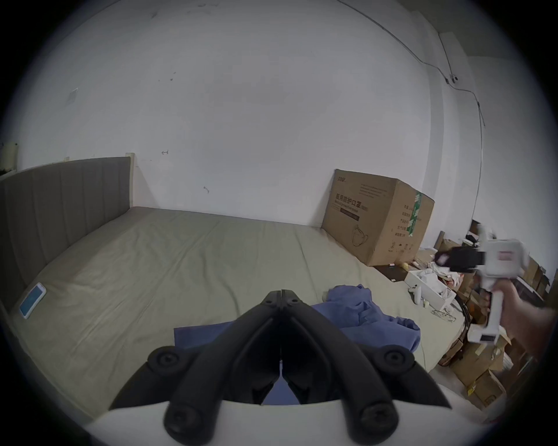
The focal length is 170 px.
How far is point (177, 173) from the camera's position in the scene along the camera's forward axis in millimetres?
942

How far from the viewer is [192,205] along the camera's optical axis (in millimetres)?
1042

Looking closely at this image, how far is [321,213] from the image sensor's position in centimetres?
132.1

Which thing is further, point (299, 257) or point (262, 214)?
point (262, 214)

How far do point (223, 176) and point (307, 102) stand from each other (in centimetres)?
81.1

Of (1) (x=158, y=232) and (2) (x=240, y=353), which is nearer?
(2) (x=240, y=353)

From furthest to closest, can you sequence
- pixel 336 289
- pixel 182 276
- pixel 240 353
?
pixel 336 289
pixel 182 276
pixel 240 353

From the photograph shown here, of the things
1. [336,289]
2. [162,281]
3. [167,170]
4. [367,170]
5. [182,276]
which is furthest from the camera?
[367,170]

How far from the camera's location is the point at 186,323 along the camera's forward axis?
0.30 metres

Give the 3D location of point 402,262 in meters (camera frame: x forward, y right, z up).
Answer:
(0.889, 0.823, -0.263)

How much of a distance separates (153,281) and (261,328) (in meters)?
0.50

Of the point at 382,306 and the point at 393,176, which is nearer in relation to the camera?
the point at 382,306

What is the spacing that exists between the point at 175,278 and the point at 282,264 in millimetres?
405

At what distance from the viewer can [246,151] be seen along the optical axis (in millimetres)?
1019

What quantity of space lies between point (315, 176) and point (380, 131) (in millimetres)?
828

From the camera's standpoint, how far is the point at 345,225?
105.8cm

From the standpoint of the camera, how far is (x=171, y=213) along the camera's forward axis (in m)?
0.94

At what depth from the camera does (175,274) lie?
17.44 inches

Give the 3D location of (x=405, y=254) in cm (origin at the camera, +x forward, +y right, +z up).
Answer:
(88.2, 84.0, -20.7)

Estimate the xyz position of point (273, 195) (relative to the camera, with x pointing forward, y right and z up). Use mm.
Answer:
(1171, -38, 204)

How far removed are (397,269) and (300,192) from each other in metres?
0.86

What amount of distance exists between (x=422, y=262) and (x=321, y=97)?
143.5 cm

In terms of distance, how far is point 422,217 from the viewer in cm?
81.2
